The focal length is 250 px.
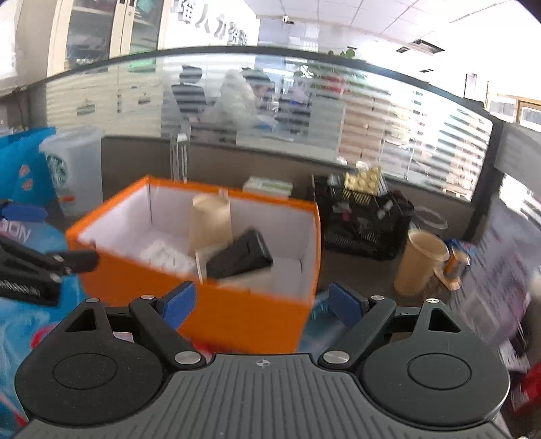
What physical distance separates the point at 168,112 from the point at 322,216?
1.332 ft

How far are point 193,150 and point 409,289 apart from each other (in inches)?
20.02

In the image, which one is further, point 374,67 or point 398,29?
point 398,29

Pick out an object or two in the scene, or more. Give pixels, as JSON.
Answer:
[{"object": "black wire basket", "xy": [365, 223]}]

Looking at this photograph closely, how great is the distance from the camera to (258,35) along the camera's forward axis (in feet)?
12.790

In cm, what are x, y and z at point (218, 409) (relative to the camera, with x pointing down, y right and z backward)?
(3.7, -0.8, -4.0)

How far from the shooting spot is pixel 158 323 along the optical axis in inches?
2.82

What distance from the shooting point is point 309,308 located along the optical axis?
198 millimetres

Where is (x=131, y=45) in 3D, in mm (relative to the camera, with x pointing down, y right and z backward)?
(-898, -649, -900)

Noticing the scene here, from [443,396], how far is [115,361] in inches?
3.06

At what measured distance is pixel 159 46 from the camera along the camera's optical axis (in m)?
1.122

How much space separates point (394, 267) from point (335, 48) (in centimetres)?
501.4

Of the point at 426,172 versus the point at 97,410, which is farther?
the point at 426,172

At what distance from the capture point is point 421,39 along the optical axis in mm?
2786

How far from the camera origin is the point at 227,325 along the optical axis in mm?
226

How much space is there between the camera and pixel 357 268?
0.414 metres

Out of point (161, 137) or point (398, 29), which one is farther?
point (398, 29)

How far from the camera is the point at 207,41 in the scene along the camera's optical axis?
2.353 metres
